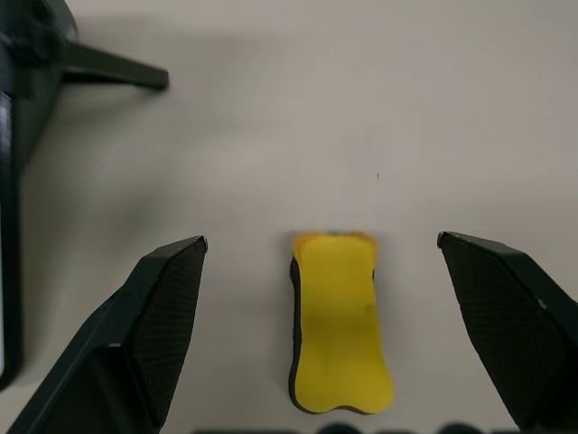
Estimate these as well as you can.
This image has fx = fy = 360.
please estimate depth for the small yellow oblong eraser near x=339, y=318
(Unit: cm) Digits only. 15.0
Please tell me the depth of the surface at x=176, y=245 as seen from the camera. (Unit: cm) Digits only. 8.9
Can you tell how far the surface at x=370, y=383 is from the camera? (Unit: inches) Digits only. 5.6
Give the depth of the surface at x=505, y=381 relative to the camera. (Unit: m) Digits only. 0.074
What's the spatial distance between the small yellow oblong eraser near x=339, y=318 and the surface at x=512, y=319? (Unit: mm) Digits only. 85
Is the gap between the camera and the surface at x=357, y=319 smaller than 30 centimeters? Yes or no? Yes.
